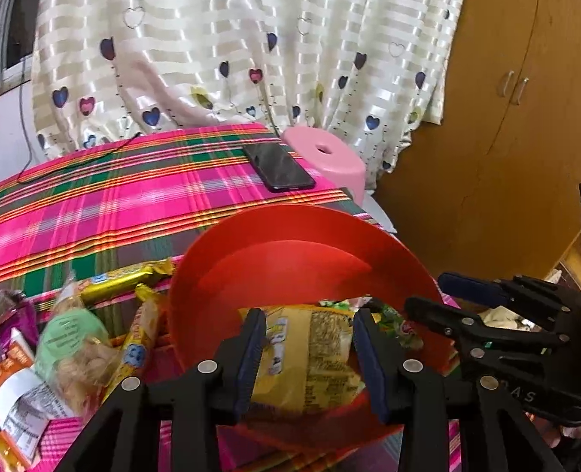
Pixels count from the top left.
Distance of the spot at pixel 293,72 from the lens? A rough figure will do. 25 inches or so.
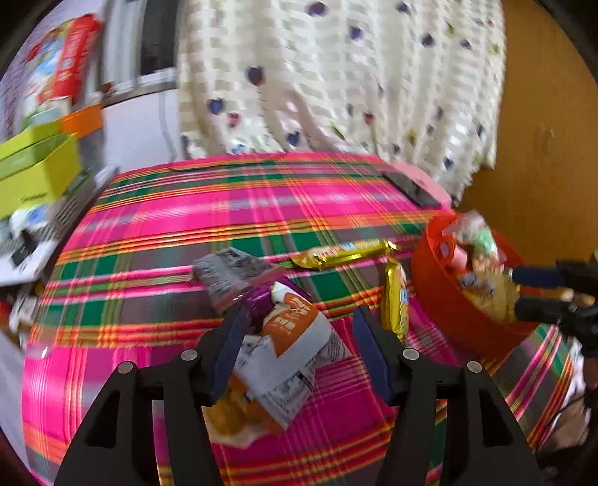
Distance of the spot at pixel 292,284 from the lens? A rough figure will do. 7 inches or so.
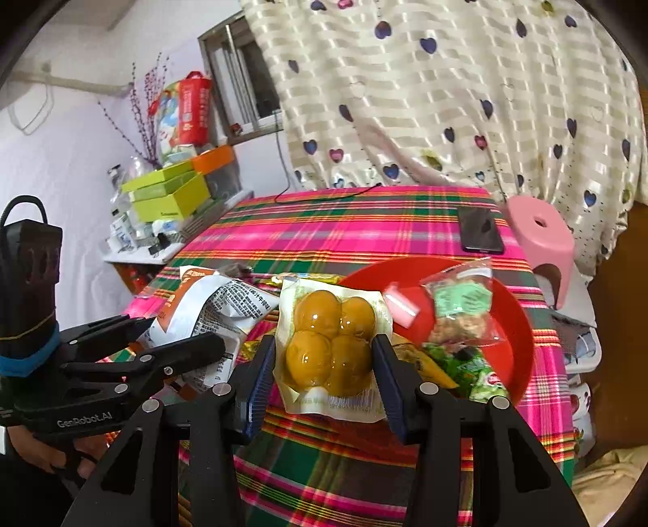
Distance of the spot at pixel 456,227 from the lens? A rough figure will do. 16 inches or so.
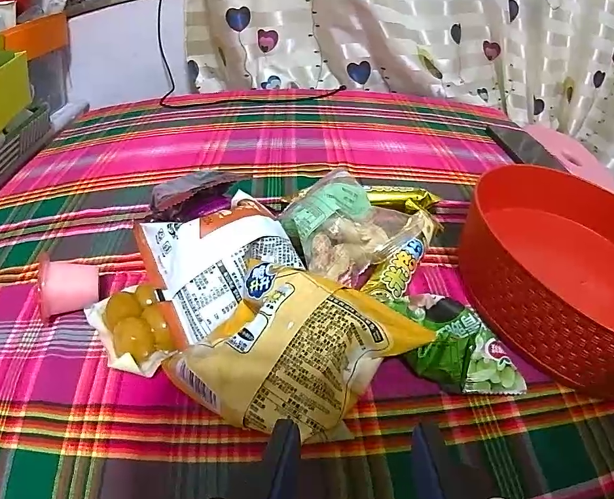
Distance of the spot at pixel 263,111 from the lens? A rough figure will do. 22 inches or so.
